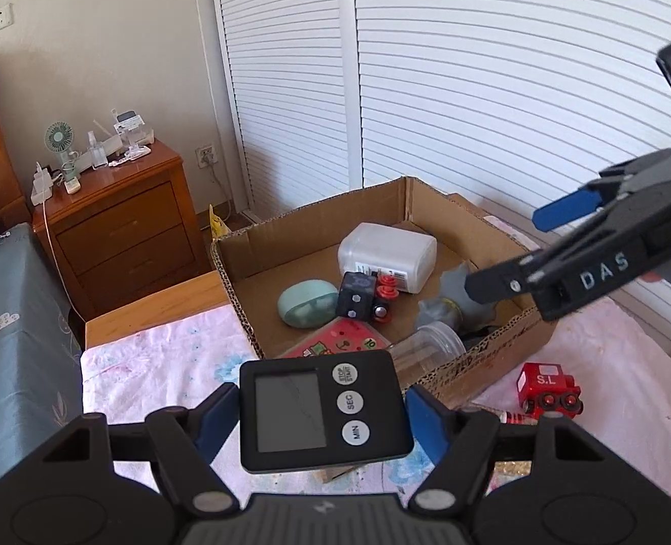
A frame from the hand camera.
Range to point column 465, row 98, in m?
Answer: It's about 0.560m away.
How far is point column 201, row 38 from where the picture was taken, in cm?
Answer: About 117.3cm from the camera.
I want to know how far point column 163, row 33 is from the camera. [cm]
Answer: Its depth is about 107.1cm.
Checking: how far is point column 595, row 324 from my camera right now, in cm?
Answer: I'd say 33.3cm.
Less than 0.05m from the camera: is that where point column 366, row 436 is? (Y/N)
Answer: N
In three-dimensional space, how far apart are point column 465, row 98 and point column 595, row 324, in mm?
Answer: My estimate is 418mm.
